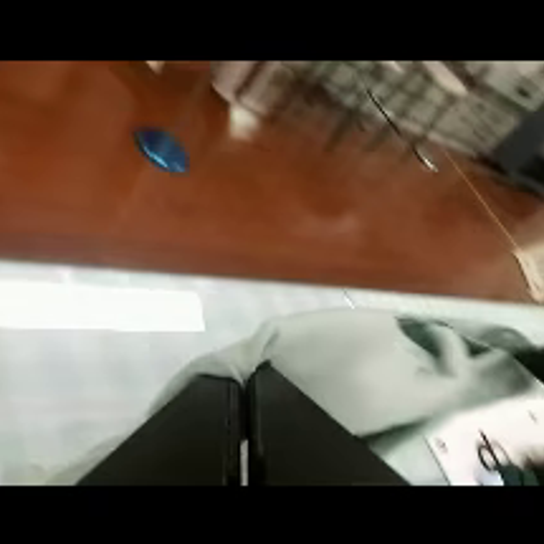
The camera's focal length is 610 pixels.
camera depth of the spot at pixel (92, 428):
668 mm.
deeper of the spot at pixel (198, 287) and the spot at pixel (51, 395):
The spot at pixel (198, 287).
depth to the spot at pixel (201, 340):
864 mm.
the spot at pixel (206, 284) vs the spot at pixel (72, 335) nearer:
The spot at pixel (72, 335).
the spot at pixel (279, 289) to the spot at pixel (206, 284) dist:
166 mm.
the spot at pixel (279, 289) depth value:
1068 mm.
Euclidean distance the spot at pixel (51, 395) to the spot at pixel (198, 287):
324 mm.
